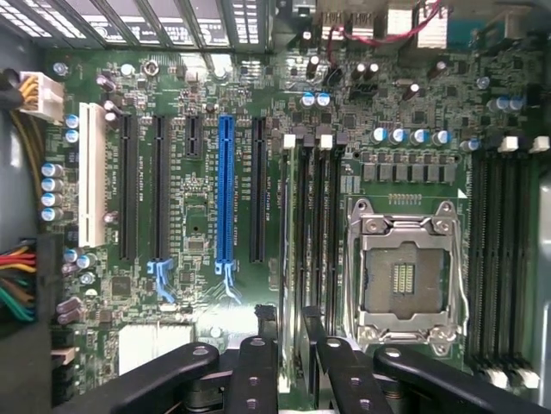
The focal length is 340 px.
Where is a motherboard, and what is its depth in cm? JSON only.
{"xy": [287, 181], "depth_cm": 21.7}
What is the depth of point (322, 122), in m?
0.218
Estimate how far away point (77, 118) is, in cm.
20.6
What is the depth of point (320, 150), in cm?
20.5
